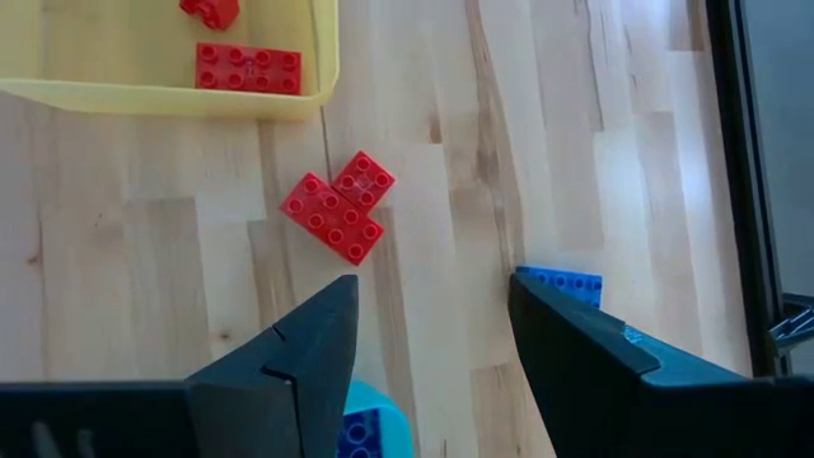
Nudging the blue block near (x=580, y=285) so it sits further from the image's vertical centre line means moving it which way, right or left?
A: right
B: left
A
If I push the blue block near (x=580, y=285) from its left side, will it move toward the centre or away from the centre of the photo?
A: away from the centre
B: toward the centre
A
Would the yellow tray near (x=97, y=55) be left of centre in a horizontally flipped copy of this image?
A: yes
B: no
B
Suppose the picture is shown in a mirror. Does the yellow tray near (x=97, y=55) then appear on the right?
A: yes
B: no
A
